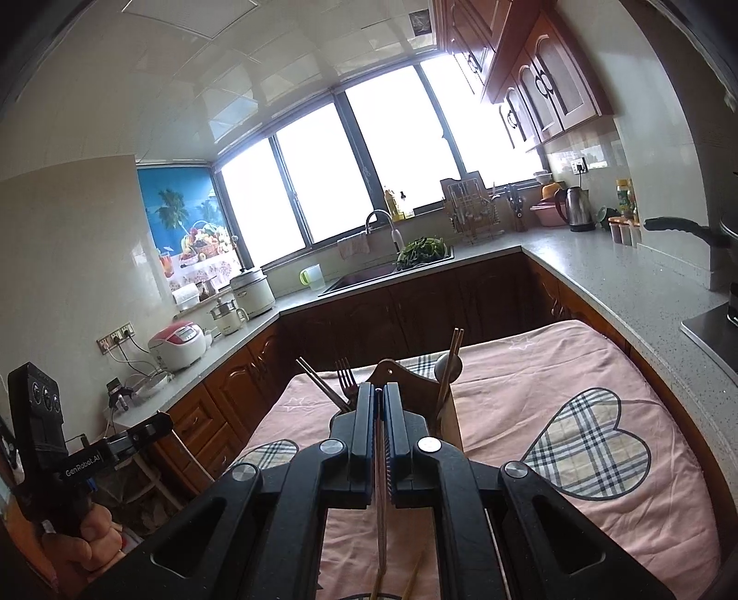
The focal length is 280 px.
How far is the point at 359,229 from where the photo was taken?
206.4 cm

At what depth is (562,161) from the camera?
1.319m

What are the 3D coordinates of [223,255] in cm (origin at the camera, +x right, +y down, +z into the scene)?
(-130.7, -53.0, 217.3)

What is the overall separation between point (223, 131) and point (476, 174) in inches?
77.45

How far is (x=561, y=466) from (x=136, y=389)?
5.298 feet

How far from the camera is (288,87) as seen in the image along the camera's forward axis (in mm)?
1469

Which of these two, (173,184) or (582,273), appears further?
(173,184)

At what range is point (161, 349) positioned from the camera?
3.646ft

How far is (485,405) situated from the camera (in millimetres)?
449

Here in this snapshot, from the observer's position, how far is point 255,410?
51.72 inches

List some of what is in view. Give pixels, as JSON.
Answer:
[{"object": "thin stick", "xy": [381, 522]}]

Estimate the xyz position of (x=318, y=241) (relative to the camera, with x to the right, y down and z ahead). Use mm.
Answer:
(-460, -615, 2228)

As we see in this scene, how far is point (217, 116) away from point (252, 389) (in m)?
1.876

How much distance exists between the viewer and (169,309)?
145.4 cm

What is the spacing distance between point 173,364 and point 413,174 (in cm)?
194.4

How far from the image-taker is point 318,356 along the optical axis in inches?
67.27

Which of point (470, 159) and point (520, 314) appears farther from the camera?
point (470, 159)
